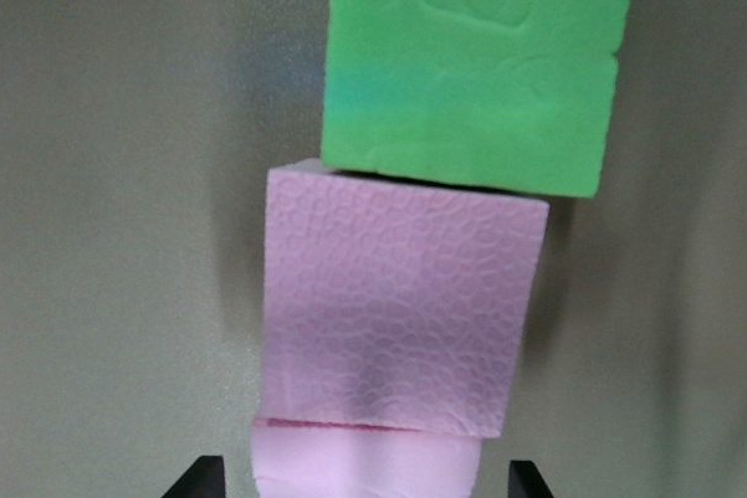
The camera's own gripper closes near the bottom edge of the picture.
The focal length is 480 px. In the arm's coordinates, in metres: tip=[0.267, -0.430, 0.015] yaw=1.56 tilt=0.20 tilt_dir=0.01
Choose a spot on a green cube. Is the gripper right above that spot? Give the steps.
Green cube: at (450, 92)
Spot straight below the gripper: (367, 485)
Offset right in the image ≈ 0.023 m
Offset up in the image ≈ 0.118 m
Image right, in the arm's axes = (cos(yaw), sin(yaw)) = (cos(1.56), sin(1.56)) = (0.011, 1.000)
Image up, in the arm's axes = (-sin(yaw), cos(yaw)) = (-1.000, 0.011)
Move = offset right × image right + offset up × image up = 0.023 × (0.011, 1.000) + 0.118 × (-1.000, 0.011) = (-0.118, 0.024) m
New position = tip + move = (0.267, -0.430) + (-0.118, 0.024) = (0.149, -0.406) m
Length of the move = √((-0.118)² + 0.024²) = 0.120 m
Lined up (within 0.02 m)? 0.120 ≥ 0.02, so no
